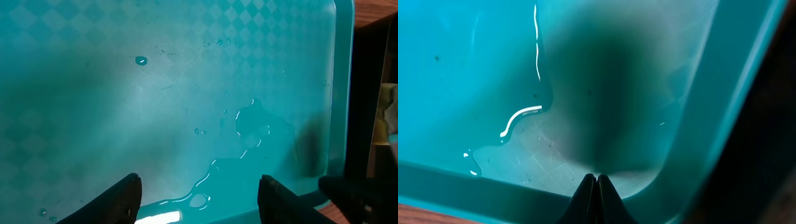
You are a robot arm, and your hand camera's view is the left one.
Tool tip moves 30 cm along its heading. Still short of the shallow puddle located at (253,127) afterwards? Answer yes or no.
No
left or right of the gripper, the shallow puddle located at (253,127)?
Right
